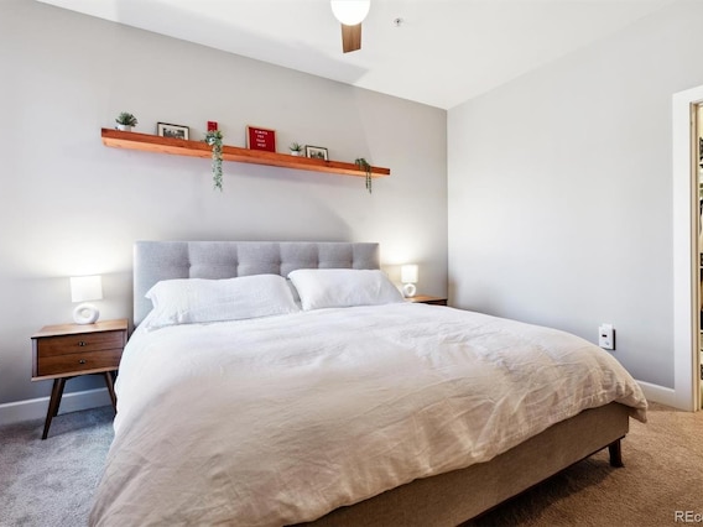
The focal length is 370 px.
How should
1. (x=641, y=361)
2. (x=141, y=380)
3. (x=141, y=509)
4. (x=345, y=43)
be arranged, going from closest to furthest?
1. (x=141, y=509)
2. (x=141, y=380)
3. (x=345, y=43)
4. (x=641, y=361)

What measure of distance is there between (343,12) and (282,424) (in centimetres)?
210

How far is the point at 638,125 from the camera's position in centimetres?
272

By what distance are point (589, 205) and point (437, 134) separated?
76.4 inches

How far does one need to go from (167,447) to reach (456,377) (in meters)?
0.92

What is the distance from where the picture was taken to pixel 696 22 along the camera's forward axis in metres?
2.41

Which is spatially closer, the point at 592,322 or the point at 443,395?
the point at 443,395

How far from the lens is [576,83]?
3.10 metres

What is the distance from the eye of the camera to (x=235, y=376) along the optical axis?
1.23 meters

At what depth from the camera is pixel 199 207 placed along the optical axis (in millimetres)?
3094

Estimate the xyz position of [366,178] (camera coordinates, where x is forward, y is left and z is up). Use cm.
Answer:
(380, -16, 87)

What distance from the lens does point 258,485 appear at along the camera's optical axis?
93cm

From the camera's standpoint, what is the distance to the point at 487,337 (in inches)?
67.8

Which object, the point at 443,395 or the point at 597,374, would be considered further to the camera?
the point at 597,374

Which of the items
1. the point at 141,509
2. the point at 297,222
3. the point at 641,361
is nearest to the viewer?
the point at 141,509

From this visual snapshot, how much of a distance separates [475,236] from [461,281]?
0.55 metres

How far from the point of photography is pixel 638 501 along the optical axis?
1.59 metres

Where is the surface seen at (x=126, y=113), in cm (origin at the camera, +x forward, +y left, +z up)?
(279, 166, 112)

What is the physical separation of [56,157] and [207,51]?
1.42 meters

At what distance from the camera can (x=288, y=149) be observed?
343 centimetres

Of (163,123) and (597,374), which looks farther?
(163,123)

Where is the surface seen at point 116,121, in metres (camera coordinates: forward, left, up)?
(2.74, 1.70, 1.03)

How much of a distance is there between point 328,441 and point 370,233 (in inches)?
118
